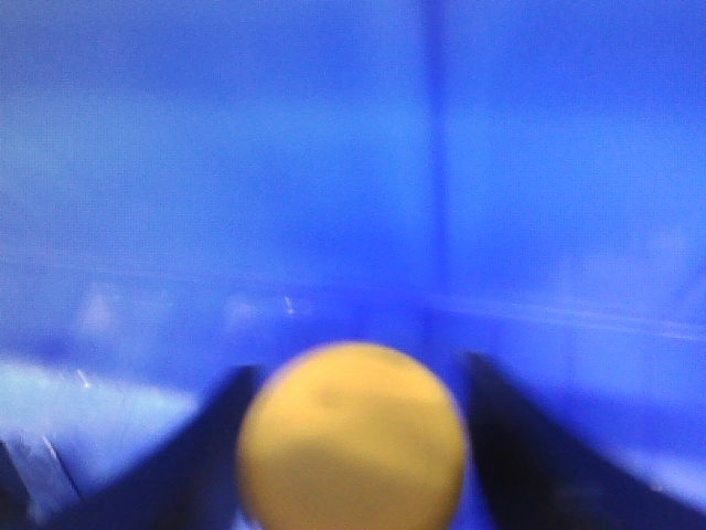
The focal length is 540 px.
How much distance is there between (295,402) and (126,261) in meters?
0.123

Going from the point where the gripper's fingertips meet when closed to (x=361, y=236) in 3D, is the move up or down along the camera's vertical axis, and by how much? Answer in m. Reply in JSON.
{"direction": "up", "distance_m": 0.036}

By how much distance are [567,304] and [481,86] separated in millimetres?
80

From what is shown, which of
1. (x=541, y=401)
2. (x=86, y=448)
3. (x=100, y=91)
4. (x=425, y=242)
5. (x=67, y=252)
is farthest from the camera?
(x=67, y=252)

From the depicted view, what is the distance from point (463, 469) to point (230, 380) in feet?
0.179

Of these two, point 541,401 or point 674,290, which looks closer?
point 541,401

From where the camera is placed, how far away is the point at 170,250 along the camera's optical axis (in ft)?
0.582

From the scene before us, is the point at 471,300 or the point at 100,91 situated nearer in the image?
the point at 100,91

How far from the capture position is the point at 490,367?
0.135 meters

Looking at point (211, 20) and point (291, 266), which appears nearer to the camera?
point (211, 20)

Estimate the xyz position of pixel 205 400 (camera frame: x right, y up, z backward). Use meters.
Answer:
(-0.030, -0.029, -0.109)

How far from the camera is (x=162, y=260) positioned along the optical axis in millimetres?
184

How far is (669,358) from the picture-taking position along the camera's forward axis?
147 millimetres

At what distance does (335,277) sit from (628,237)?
3.21 inches

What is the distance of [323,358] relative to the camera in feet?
0.313

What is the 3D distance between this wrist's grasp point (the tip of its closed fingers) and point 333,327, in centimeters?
5.2

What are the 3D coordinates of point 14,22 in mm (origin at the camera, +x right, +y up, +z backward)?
(-69, 46, -109)

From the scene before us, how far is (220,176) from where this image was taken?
138 millimetres

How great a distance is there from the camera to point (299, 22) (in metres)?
0.094

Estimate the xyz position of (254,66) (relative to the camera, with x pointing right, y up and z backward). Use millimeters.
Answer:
(-20, 36, -104)

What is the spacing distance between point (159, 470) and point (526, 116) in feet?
0.291

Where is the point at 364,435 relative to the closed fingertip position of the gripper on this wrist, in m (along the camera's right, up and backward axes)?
(0.000, 0.003, 0.032)

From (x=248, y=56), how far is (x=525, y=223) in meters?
0.072

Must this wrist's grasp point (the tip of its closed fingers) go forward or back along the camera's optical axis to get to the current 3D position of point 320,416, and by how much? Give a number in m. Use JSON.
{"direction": "back", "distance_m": 0.030}

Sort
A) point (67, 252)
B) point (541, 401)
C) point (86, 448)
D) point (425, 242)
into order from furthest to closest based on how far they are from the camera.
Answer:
point (67, 252)
point (86, 448)
point (425, 242)
point (541, 401)

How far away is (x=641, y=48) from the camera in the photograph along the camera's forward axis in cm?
8.5

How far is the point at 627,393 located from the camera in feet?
0.477
